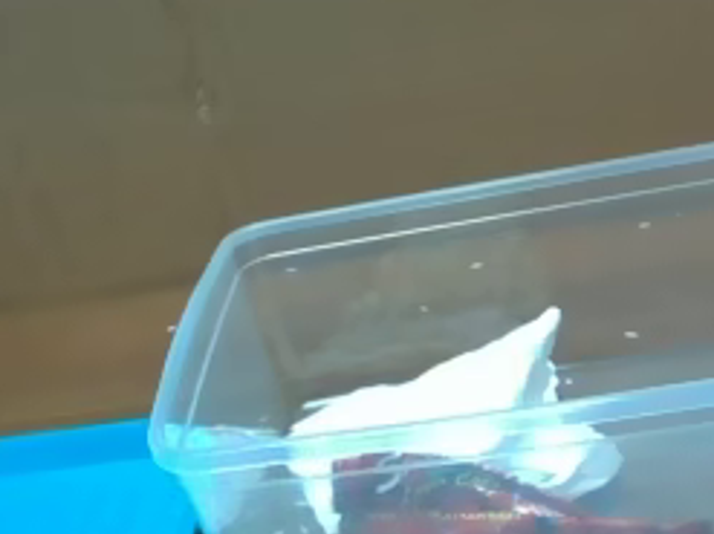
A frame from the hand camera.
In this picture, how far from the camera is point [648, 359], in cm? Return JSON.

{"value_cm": 45.5}

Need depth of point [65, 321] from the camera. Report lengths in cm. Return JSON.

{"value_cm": 63.8}

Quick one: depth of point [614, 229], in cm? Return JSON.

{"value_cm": 43.5}

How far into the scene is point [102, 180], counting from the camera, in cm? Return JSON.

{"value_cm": 62.8}

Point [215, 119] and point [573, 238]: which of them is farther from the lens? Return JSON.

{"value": "point [215, 119]"}

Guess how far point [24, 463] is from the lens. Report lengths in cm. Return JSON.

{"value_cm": 47.0}

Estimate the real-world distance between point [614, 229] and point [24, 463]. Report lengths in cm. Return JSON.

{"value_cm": 31.2}

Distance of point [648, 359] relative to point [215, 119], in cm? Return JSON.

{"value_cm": 30.8}

